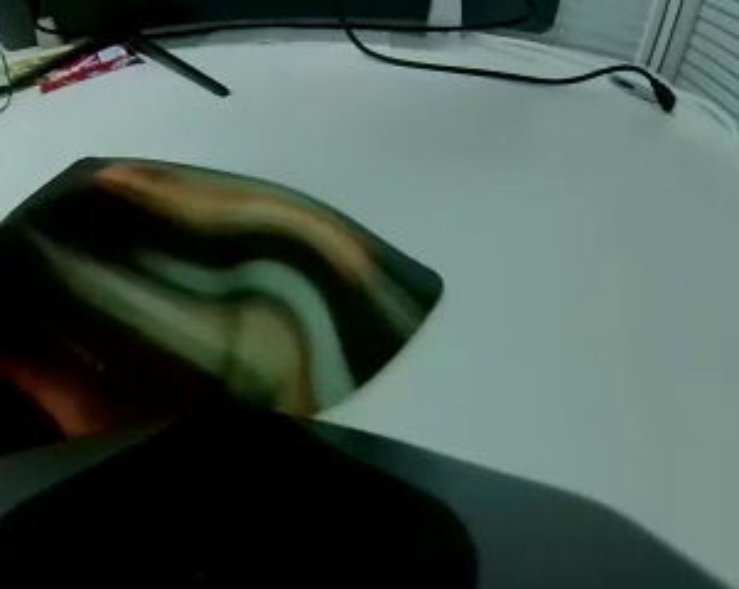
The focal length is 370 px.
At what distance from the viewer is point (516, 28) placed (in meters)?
0.37

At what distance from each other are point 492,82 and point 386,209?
20.2cm

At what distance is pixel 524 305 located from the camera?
0.496 feet

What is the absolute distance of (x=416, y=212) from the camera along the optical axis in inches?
7.02

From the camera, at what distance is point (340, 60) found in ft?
0.97

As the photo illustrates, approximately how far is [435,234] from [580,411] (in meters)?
0.09

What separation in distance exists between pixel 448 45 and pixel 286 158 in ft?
0.89

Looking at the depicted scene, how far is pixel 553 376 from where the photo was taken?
13.4cm

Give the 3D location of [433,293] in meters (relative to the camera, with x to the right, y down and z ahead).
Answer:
(0.025, 0.000, 0.153)

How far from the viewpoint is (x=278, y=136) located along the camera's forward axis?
21.0cm

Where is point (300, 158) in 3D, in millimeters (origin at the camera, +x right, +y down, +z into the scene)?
(-36, -77, 198)

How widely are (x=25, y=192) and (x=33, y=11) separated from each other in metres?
0.36

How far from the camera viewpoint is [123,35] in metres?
0.28

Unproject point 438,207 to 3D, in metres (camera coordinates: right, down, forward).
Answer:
(0.034, -0.041, 0.182)

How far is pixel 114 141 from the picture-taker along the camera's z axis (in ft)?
0.64

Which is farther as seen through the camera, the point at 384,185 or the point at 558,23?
the point at 558,23

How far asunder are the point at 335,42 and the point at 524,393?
34.9 centimetres

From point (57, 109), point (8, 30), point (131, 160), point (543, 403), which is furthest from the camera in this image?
point (8, 30)

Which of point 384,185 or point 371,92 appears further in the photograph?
point 371,92

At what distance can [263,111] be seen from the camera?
0.23 metres

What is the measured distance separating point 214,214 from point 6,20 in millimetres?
516

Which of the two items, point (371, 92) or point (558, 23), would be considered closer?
point (371, 92)

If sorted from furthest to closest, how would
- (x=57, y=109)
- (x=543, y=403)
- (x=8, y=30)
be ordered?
(x=8, y=30), (x=57, y=109), (x=543, y=403)
